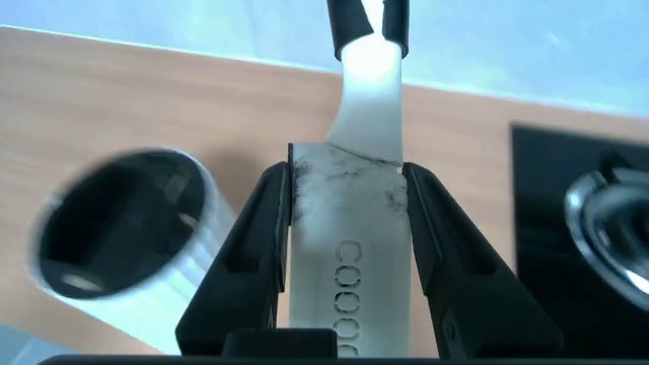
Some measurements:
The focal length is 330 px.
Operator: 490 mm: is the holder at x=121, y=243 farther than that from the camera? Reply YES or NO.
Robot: NO
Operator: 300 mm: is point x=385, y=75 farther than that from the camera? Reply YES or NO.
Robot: NO
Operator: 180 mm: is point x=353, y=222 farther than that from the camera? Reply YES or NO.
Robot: NO
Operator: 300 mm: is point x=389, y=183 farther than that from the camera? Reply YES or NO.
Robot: NO
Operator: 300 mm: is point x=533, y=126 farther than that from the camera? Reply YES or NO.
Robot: YES
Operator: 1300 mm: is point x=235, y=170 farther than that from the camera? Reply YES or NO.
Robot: NO
